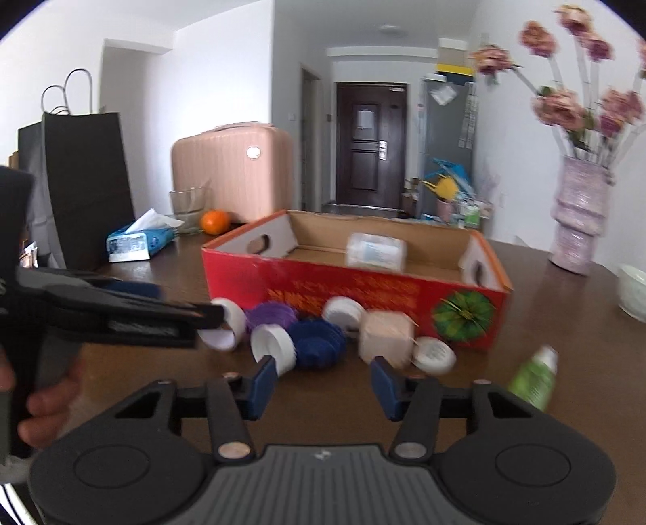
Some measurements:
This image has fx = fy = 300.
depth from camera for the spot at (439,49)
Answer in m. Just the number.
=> 2.560
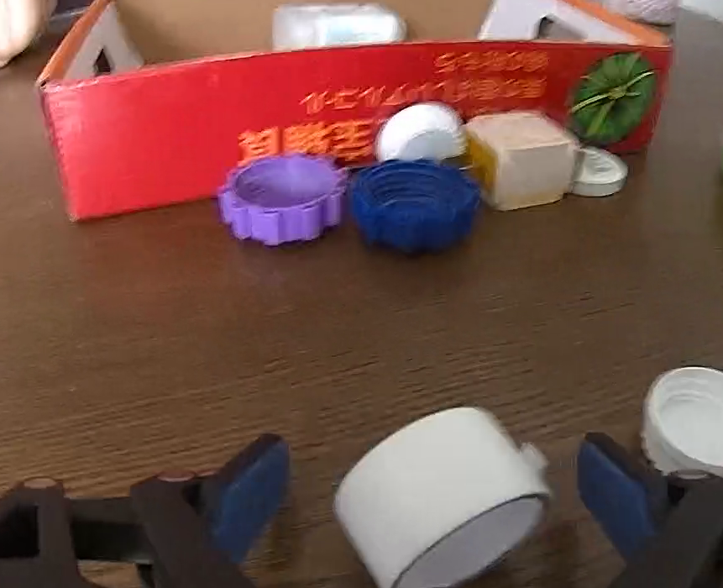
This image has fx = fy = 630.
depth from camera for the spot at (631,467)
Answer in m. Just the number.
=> 0.107
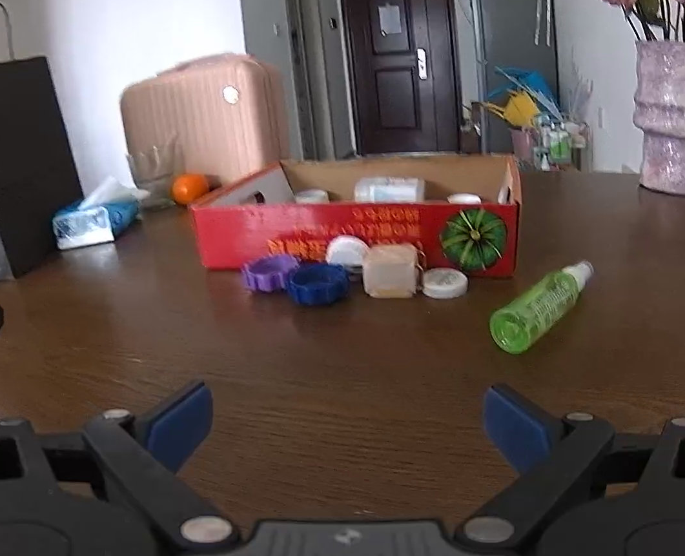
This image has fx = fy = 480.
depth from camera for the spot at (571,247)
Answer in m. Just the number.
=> 0.459
